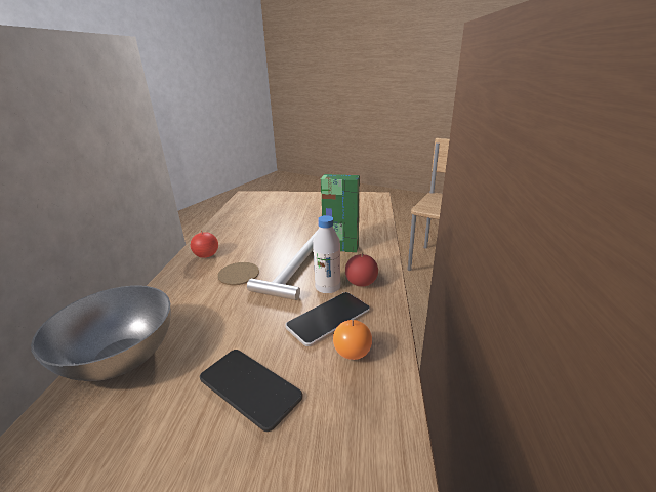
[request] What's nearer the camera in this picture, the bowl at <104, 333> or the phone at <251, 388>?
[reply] The phone.
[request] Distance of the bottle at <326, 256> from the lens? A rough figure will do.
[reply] About 70 centimetres.
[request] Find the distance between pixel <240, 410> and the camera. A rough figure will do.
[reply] About 49 centimetres.
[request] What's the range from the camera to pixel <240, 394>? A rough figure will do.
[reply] About 51 centimetres.
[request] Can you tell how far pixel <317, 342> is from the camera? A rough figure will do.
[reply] About 61 centimetres.
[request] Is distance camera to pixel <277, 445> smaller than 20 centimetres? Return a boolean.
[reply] False
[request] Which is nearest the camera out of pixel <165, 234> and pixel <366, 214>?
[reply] Pixel <366, 214>.
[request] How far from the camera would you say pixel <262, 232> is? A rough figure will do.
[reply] About 101 centimetres.
